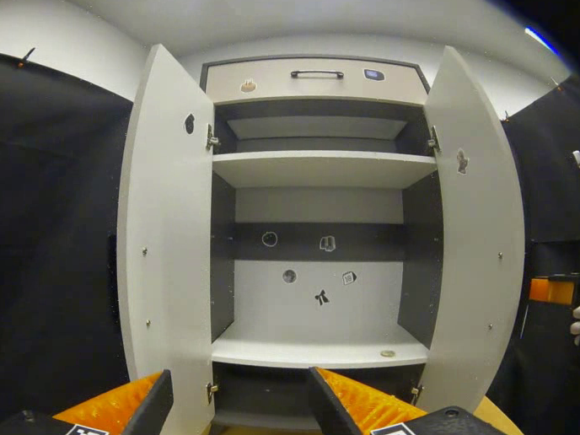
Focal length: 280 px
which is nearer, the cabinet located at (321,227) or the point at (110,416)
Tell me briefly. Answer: the point at (110,416)
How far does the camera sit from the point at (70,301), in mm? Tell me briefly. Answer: Depth: 664 mm.
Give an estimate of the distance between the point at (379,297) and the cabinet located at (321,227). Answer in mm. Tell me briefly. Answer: I'd say 276 mm.
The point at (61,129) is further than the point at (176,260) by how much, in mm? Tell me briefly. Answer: About 289 mm further away.
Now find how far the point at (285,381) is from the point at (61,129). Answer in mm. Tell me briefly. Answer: Best guess: 1188 mm.
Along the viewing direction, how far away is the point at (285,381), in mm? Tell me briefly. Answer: The camera is 657 mm from the point at (285,381).
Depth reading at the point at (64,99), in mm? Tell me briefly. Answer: I'd say 622 mm.
